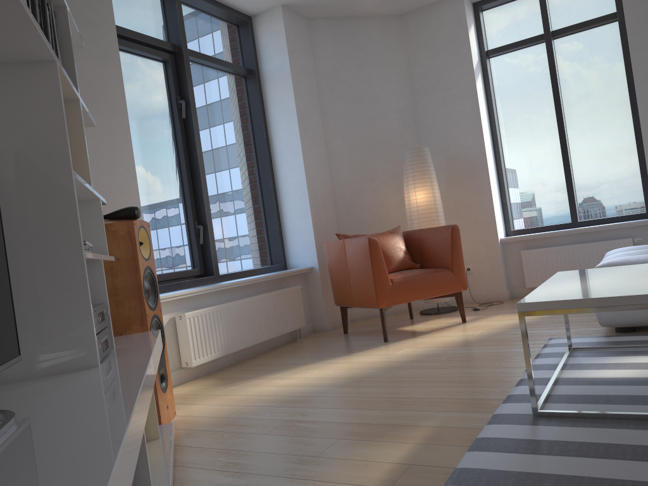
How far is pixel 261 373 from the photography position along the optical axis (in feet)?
12.1

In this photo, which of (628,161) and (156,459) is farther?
(628,161)

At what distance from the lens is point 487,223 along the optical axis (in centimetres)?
543

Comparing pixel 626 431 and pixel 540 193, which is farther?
pixel 540 193

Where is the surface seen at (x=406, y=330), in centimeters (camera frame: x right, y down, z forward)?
(67, 71, 455)

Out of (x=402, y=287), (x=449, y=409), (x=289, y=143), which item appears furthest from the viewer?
(x=289, y=143)

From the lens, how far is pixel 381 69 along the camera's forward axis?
18.6ft

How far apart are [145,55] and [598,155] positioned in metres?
4.14

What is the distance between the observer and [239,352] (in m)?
4.22

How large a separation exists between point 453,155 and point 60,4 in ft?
13.6

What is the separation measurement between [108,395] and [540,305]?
60.5 inches

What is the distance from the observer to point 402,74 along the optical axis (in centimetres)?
572

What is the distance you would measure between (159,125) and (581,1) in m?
4.08

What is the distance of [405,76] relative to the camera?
573cm

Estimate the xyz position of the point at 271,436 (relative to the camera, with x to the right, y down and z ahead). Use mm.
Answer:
(-220, 817, 2363)

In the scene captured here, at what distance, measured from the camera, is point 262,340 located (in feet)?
14.2

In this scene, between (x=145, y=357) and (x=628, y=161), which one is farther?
(x=628, y=161)

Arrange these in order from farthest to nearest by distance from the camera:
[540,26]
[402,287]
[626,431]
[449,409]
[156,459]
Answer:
[540,26] → [402,287] → [449,409] → [156,459] → [626,431]

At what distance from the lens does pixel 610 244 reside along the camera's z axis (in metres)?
4.95

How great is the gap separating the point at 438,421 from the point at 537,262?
3422mm

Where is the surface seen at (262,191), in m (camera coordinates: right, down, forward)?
(-0.58, -0.49, 5.28)

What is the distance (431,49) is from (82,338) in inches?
191

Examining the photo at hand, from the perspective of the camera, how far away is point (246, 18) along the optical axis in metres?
5.20
